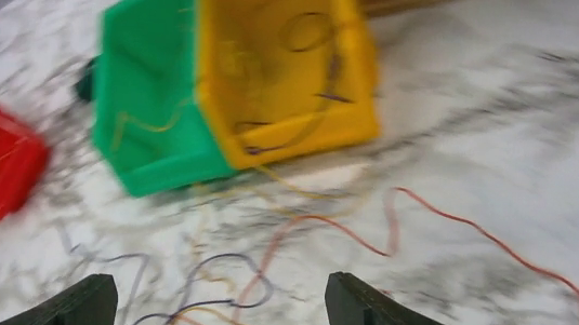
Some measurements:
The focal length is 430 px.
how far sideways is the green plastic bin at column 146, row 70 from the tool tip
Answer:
87 millimetres left
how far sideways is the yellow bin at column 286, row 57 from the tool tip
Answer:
50 millimetres right
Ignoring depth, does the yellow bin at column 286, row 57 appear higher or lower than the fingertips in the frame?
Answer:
higher
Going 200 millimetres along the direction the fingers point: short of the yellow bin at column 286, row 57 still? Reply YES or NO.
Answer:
YES
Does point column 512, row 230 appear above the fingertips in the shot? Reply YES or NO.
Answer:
YES
